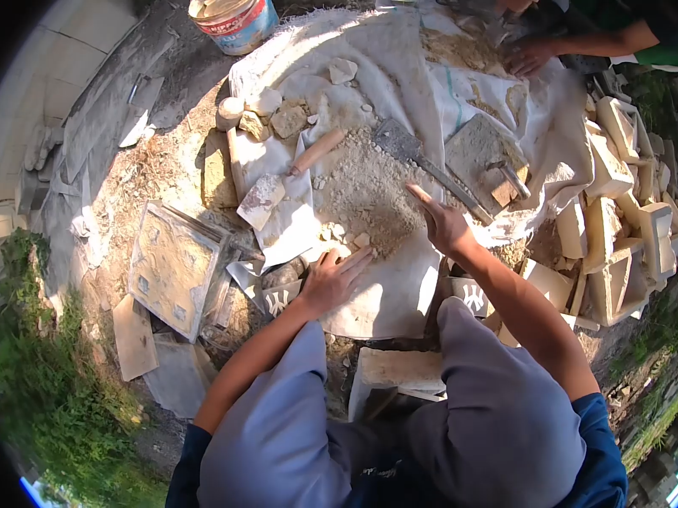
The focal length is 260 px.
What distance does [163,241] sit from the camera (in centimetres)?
45.6

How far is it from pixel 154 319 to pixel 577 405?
959 millimetres

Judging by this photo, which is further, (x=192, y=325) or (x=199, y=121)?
(x=199, y=121)

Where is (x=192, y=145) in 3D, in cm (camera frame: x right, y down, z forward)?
(-38.0, -28.0, 55.3)

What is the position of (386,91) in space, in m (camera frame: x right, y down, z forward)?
(0.096, -0.357, 0.483)

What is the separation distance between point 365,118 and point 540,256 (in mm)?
559

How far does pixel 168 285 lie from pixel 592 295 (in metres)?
1.085

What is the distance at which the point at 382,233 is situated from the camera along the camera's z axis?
544mm

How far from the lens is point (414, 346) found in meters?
0.570

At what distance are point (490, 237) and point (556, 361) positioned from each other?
33.7cm

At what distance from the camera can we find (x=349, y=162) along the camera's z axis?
53.6 cm

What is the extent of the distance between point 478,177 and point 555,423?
0.521m

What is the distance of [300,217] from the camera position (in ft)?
1.794

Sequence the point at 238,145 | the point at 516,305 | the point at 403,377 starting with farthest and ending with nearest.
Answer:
the point at 238,145 → the point at 403,377 → the point at 516,305

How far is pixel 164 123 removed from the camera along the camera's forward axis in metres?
0.552

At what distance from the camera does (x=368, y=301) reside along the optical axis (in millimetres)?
553

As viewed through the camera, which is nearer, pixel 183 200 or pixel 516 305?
pixel 516 305

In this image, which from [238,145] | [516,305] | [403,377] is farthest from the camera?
[238,145]

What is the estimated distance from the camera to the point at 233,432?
0.173 meters

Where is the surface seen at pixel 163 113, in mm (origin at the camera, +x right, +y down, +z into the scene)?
(-512, -405, 544)

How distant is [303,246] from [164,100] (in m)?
0.630

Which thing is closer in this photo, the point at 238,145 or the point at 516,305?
the point at 516,305

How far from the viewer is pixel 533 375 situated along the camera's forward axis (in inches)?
6.21
